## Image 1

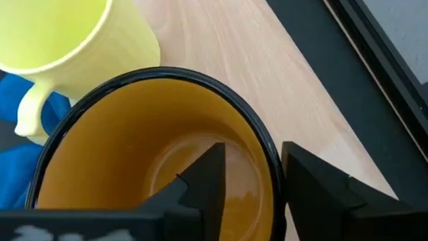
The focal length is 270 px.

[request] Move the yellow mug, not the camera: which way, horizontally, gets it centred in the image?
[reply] right
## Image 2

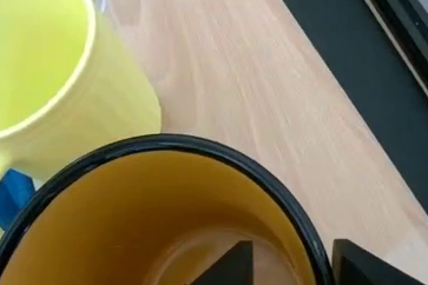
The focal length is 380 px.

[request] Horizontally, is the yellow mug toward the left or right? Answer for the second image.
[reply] left
